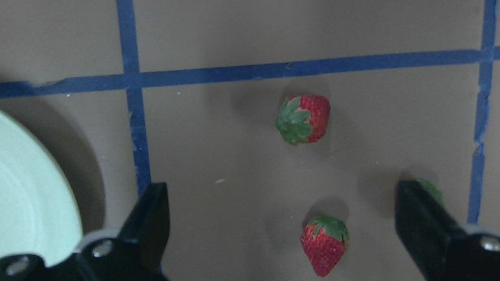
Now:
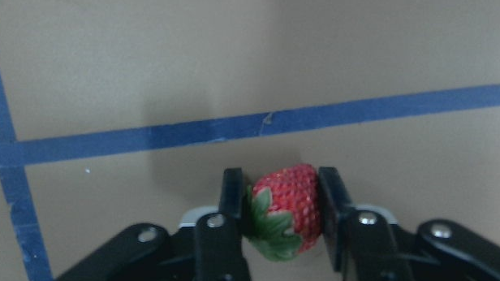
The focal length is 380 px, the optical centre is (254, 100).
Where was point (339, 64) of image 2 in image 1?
[333, 33]
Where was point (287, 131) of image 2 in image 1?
[300, 75]
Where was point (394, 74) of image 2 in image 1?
[367, 41]
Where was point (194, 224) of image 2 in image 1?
on the gripper
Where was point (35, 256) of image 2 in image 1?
[140, 148]
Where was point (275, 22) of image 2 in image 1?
[294, 6]
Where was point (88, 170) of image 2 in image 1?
[179, 93]
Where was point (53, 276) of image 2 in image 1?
[149, 163]
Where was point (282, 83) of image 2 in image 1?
[298, 43]
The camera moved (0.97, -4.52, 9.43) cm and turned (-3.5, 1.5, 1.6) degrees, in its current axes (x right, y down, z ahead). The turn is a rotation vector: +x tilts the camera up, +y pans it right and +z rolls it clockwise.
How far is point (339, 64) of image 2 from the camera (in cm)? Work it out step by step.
Match in image 1: (333, 33)
Lens distortion: small
With the camera's turn undone = (333, 33) rotated by (3.5, -1.5, -1.6) degrees = (321, 7)
Disparity in y = 7 − 64 = -57 px
Pixels from centre = 7 − 100 = -93 px
Depth = (focal length × move down − pixels from centre × move ahead) ÷ disparity = (380 × (-4.52) − (-93) × 9.43) ÷ (-57) = (-1717.6 − (-876.99)) ÷ (-57) = -840.61 ÷ (-57) = 14.7 cm
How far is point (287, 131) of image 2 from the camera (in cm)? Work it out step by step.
Match in image 1: (300, 75)
Lens distortion: small
With the camera's turn undone = (300, 75) rotated by (3.5, -1.5, -1.6) degrees = (289, 51)
Disparity in y = 51 − 131 = -80 px
Pixels from centre = 51 − 100 = -49 px
Depth = (focal length × move down − pixels from centre × move ahead) ÷ disparity = (380 × (-4.52) − (-49) × 9.43) ÷ (-80) = (-1717.6 − (-462.07)) ÷ (-80) = -1255.53 ÷ (-80) = 15.7 cm
